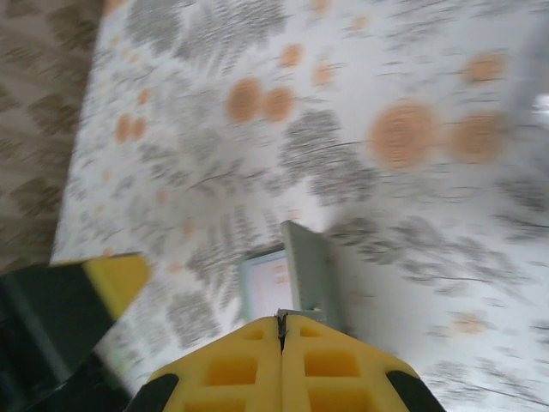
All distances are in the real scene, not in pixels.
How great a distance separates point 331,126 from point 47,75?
0.518 metres

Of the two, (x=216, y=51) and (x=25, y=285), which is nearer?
(x=25, y=285)

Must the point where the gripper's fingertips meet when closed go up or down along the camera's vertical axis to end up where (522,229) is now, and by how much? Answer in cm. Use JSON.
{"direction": "up", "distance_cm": 2.4}

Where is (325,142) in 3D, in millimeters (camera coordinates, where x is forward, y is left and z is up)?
(237, -34, 44)

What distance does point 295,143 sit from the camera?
0.833ft

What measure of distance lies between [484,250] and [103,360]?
0.429 m

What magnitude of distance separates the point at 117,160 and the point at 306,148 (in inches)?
11.44

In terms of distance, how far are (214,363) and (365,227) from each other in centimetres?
16.0

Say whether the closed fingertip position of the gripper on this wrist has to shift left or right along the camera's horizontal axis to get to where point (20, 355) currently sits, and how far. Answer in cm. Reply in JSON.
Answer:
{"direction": "left", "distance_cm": 12.6}

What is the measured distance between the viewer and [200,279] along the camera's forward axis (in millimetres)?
307

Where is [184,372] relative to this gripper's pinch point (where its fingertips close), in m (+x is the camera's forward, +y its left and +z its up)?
(-0.028, 0.019, 0.003)

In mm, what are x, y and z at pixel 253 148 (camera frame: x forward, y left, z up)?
(281, 20, 47)

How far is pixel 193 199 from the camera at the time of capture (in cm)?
32.5

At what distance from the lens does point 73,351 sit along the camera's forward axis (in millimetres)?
163

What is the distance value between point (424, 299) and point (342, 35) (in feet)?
0.602

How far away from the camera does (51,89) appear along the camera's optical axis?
533 mm

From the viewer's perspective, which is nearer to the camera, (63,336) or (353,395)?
(353,395)

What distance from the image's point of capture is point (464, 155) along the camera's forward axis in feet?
0.595

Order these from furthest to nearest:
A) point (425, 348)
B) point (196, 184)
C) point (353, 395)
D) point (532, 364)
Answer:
point (196, 184) → point (425, 348) → point (532, 364) → point (353, 395)

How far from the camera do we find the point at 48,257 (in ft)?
1.931

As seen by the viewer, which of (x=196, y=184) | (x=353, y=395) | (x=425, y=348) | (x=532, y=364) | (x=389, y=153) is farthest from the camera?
(x=196, y=184)

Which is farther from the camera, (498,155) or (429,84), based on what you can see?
(429,84)

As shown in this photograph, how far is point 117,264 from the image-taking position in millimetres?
186

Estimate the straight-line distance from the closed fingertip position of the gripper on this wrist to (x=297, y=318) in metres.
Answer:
0.010

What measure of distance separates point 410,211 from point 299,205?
0.260 ft

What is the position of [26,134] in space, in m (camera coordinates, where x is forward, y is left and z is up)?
(0.523, 0.396, 0.113)

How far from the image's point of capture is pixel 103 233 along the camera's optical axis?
435mm
